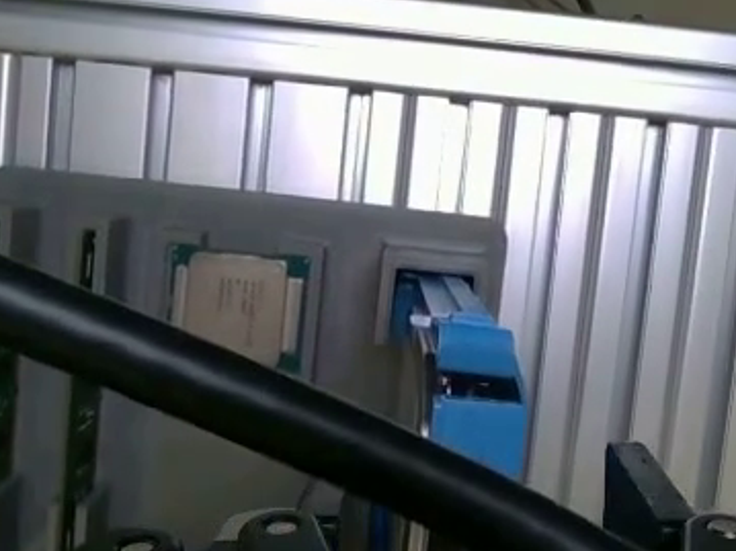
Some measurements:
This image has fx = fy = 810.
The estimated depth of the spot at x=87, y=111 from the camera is 0.326 m.
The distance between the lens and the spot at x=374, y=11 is 0.317 m.
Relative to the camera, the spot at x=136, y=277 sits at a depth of 0.316 m.
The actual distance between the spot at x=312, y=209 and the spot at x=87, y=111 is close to 0.098 m.
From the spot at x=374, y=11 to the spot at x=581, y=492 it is 0.214 m.
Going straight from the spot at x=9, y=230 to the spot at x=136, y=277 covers 0.048 m.
